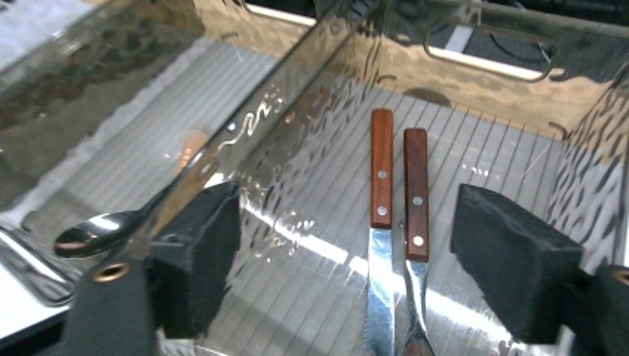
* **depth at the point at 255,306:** 19 centimeters
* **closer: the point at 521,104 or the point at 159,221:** the point at 159,221
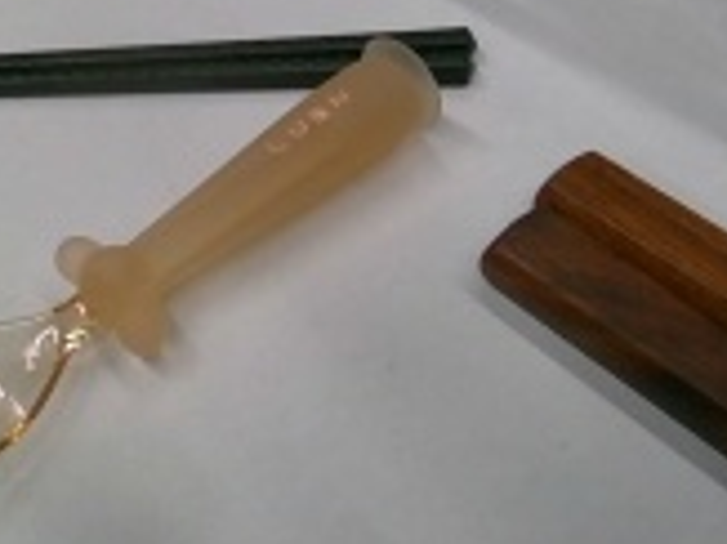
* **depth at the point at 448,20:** 22 centimeters
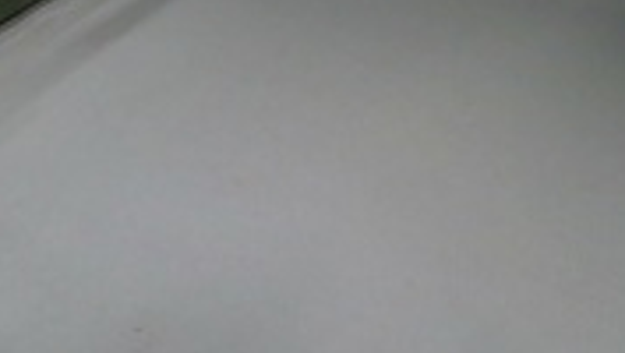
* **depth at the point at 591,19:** 28 centimeters
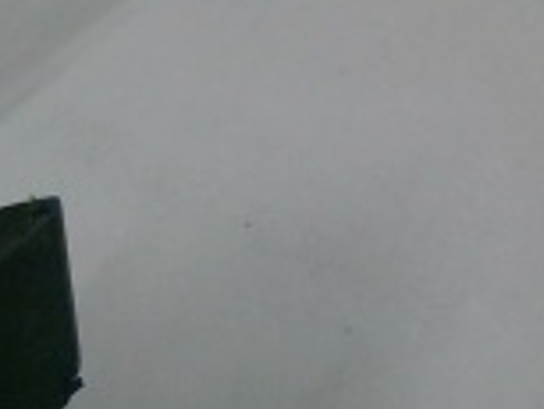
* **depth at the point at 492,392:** 14 centimeters
